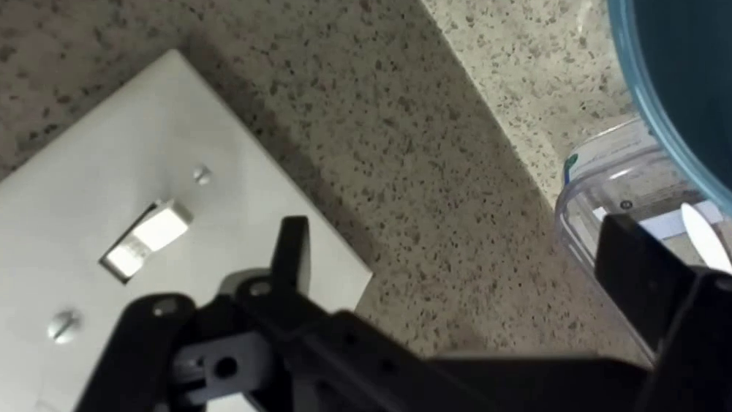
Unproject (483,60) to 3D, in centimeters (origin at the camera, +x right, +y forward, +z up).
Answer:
(6.7, 30.5, 8.3)

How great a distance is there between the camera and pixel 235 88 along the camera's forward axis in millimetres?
193

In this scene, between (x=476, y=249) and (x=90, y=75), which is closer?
(x=90, y=75)

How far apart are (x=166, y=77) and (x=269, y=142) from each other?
44 mm

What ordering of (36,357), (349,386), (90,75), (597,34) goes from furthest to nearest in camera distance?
(597,34)
(90,75)
(36,357)
(349,386)

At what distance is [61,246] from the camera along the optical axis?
0.139 meters

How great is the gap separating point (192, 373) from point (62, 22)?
11.0cm

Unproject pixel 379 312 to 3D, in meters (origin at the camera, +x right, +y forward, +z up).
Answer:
(0.005, 0.227, -0.044)

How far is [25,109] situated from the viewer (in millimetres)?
142

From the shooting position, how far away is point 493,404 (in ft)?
0.252

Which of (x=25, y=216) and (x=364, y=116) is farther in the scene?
(x=364, y=116)

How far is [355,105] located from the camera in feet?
0.784

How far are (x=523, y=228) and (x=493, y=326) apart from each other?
0.072 m

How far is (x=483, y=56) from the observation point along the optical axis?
30.4 cm

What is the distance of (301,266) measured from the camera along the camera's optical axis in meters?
0.130

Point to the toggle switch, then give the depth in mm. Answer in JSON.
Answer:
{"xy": [148, 240], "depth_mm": 153}

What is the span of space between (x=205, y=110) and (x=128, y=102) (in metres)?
0.026

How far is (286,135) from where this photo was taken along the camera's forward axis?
0.677 ft
